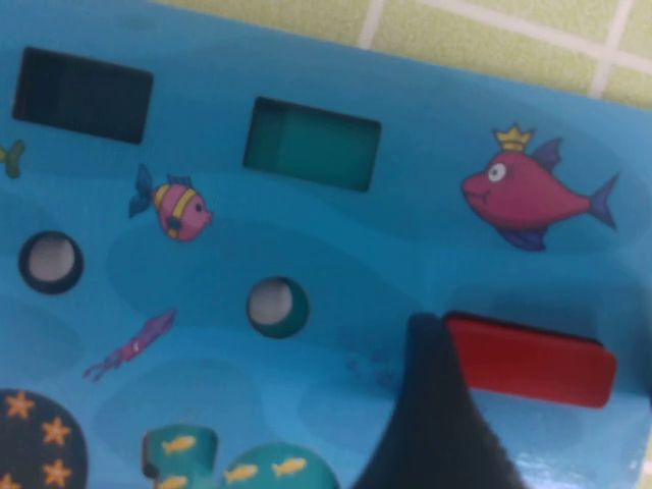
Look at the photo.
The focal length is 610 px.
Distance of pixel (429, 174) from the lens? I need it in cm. 12.9 centimetres
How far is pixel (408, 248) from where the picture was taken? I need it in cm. 13.0 centimetres
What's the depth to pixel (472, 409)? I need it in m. 0.082 metres
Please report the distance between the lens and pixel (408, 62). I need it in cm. 12.8 centimetres
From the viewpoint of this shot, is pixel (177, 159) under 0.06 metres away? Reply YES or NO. NO
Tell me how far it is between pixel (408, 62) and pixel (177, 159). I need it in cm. 5.2 centimetres
